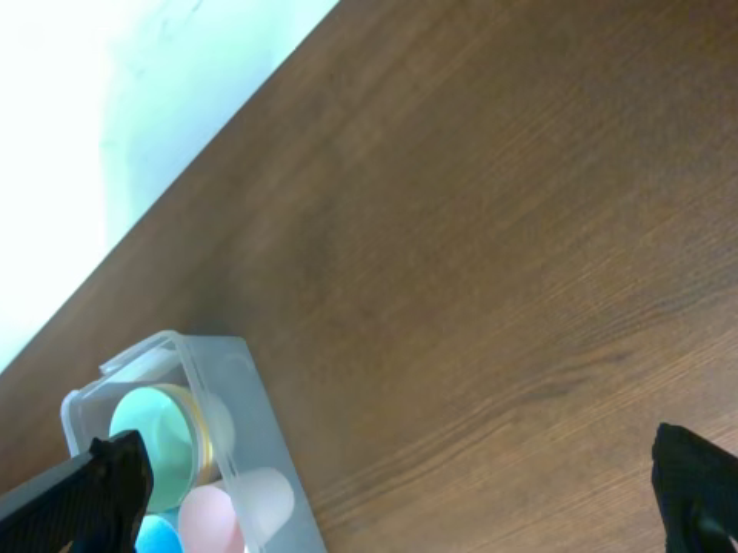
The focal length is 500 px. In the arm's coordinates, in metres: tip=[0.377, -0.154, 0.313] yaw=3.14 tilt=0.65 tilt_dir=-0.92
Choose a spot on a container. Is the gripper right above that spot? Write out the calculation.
Container: at (203, 363)
Where the gripper would land: (568, 348)
Offset right in the image ≈ -0.306 m
Offset up in the image ≈ -0.019 m
Image right, in the arm's axes = (cos(yaw), sin(yaw)) = (cos(3.14), sin(3.14)) = (-1.000, 0.002)
Image up, in the arm's axes = (-sin(yaw), cos(yaw)) = (-0.002, -1.000)
Move = offset right × image right + offset up × image up = -0.306 × (-1.000, 0.002) + (-0.019) × (-0.002, -1.000) = (0.306, 0.018) m
Goal = tip + move = (0.377, -0.154) + (0.306, 0.018) = (0.683, -0.136) m
Distance to move = √(0.306² + 0.018²) = 0.307 m
Lined up (within 0.02 m)? 0.307 ≥ 0.02, so no
